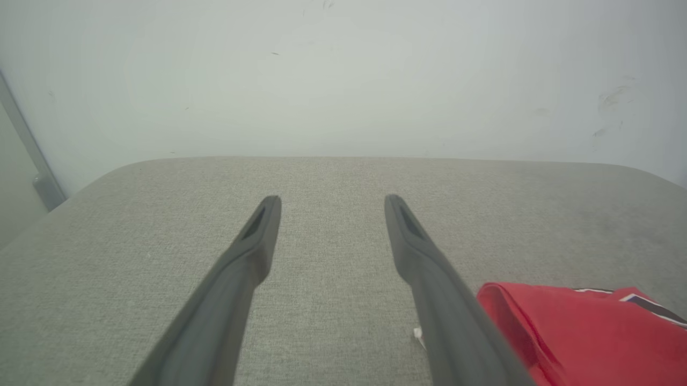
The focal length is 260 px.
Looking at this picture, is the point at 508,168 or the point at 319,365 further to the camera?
the point at 508,168

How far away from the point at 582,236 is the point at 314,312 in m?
0.326

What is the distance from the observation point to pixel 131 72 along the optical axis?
22.40 inches

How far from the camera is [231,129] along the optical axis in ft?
2.100

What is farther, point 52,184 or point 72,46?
point 52,184

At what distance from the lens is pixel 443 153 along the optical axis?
68.8 centimetres

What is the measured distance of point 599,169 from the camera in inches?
18.96

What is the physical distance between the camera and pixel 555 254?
0.919 ft

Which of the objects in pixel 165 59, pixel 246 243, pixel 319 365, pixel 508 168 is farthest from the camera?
pixel 165 59

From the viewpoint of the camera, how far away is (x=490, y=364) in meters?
0.050

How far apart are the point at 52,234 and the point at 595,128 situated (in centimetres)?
109.9

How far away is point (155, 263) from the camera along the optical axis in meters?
0.254

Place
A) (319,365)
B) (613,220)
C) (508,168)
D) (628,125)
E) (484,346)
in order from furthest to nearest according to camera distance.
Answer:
(628,125), (508,168), (613,220), (319,365), (484,346)

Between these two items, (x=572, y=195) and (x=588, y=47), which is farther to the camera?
(x=588, y=47)

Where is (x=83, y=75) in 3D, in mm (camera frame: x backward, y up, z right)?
(-567, 241, -578)

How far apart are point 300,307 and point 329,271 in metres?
0.044

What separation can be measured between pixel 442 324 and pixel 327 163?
0.412 meters

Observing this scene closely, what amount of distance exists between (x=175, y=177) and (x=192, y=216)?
134 millimetres

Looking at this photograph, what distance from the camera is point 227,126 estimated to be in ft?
2.086

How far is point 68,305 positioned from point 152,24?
55.2cm

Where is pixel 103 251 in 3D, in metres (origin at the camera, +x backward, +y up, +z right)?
(-0.267, -0.072, -0.248)

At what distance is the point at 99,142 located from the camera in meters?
0.648

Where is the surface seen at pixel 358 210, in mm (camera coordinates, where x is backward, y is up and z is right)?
(-335, -35, 22)
